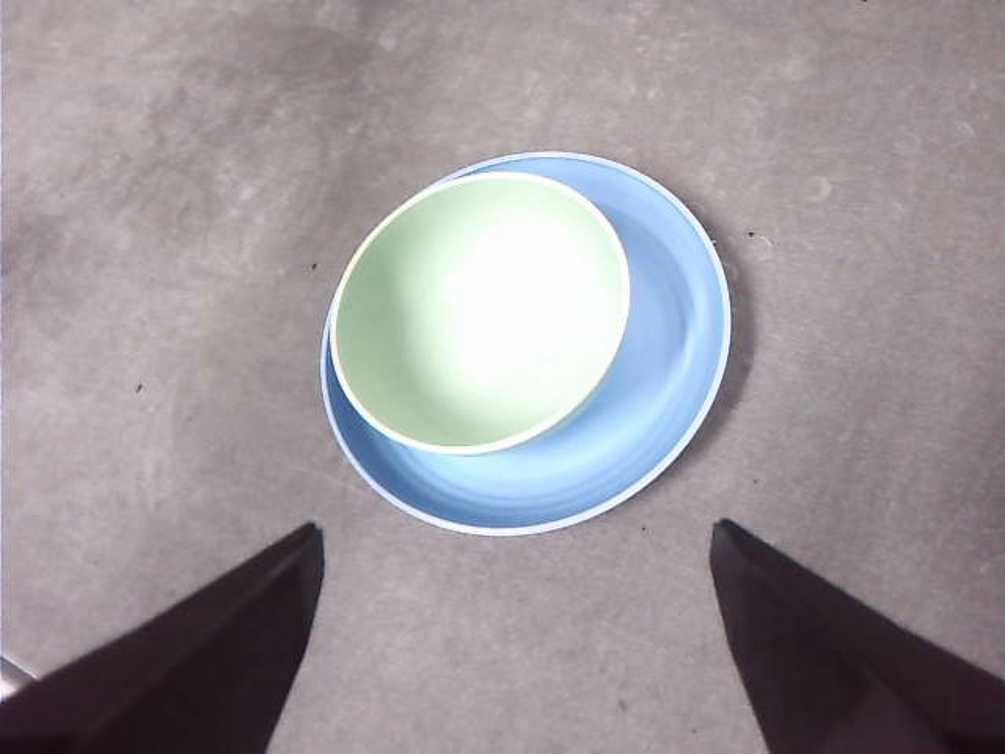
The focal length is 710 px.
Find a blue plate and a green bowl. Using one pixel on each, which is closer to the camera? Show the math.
Blue plate: pixel (573, 472), depth ≈ 32.6 cm
Green bowl: pixel (479, 314), depth ≈ 37.4 cm
Comparison: 32.6 < 37.4
Closer: blue plate
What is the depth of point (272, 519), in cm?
36.0
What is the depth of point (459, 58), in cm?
45.3
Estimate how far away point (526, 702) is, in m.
0.30
